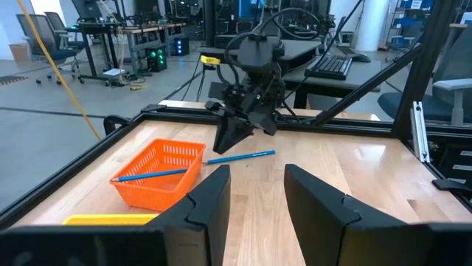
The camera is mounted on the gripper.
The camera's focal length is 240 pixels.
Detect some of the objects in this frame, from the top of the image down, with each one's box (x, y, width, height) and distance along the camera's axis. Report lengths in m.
office chair: [44, 12, 42, 57]; 4.307 m
office chair: [16, 14, 61, 65]; 4.046 m
office chair: [378, 27, 94, 99]; 1.460 m
black computer tower: [173, 37, 17, 19]; 5.357 m
cardboard box: [10, 44, 20, 18]; 4.658 m
black computer tower: [145, 47, 22, 25]; 4.661 m
black computer mouse: [349, 53, 22, 10]; 1.236 m
black keyboard: [305, 55, 48, 25]; 0.972 m
orange plastic basket: [110, 139, 96, 72]; 0.362 m

